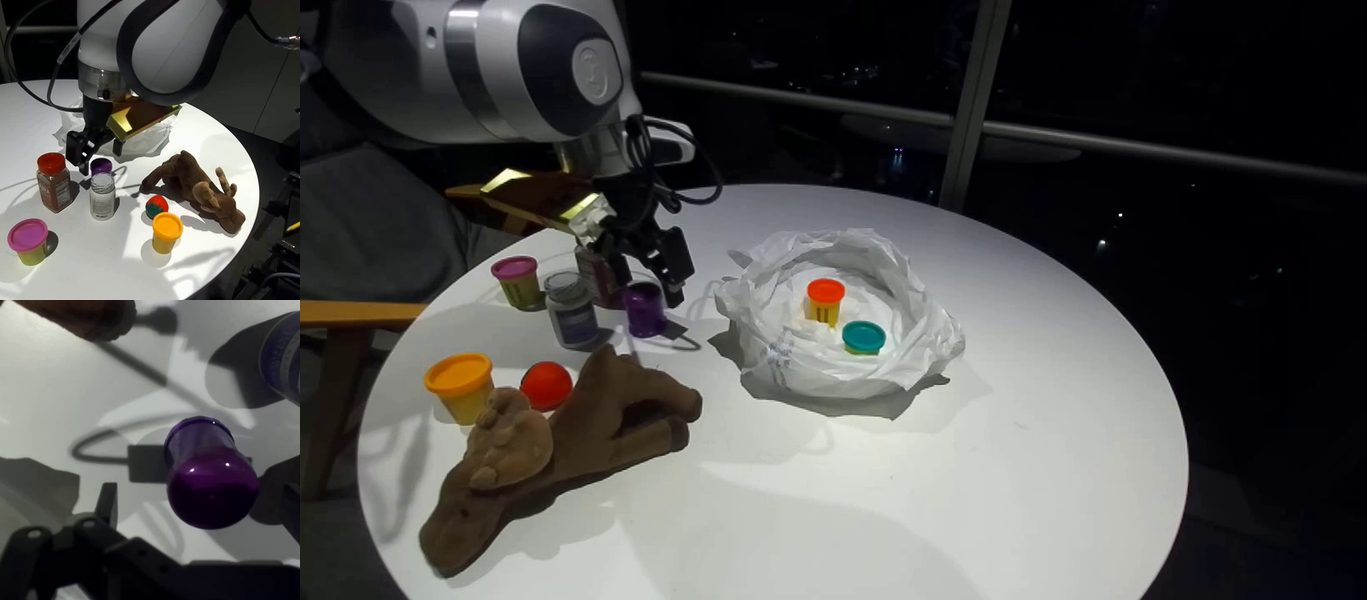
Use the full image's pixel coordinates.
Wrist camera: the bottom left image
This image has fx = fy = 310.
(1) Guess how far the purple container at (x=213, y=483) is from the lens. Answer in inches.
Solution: 5.3
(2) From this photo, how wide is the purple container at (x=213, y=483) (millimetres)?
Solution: 39
